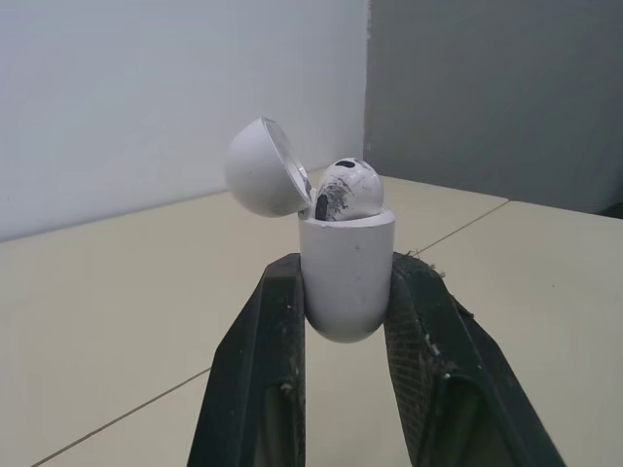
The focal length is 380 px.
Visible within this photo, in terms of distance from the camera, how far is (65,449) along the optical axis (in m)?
0.21

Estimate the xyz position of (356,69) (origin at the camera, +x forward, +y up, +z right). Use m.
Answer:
(0.816, 0.350, 0.093)

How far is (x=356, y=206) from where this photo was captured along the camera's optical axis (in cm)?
7.6

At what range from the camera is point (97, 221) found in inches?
22.29

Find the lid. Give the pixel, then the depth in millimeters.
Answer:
[264,180], 74 millimeters

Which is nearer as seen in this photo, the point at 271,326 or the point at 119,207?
the point at 271,326

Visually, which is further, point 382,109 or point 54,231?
point 382,109

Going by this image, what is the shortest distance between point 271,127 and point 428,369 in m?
0.05

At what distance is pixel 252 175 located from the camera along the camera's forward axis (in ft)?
0.24

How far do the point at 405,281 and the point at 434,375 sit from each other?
2.0 cm

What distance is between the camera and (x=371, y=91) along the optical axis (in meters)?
0.83

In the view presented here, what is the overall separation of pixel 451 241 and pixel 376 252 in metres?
0.40

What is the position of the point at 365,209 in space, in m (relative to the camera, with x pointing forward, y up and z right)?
(0.076, 0.005, 0.010)

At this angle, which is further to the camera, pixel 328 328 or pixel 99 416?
pixel 99 416

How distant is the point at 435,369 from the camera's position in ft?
0.20

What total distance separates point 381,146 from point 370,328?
0.81 meters

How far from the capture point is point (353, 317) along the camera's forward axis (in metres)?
0.08

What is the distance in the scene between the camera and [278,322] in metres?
0.07
